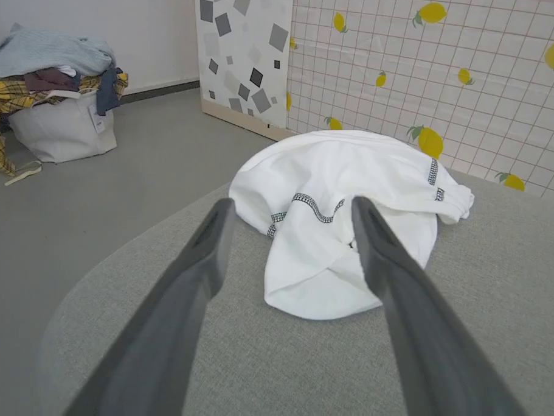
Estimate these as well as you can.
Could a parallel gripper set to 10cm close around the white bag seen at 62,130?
no
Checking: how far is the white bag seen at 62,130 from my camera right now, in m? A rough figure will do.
1.08m
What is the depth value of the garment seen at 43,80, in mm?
967mm
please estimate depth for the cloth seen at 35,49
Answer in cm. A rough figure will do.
97cm
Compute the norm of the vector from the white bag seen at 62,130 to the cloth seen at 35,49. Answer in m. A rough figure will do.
0.28m
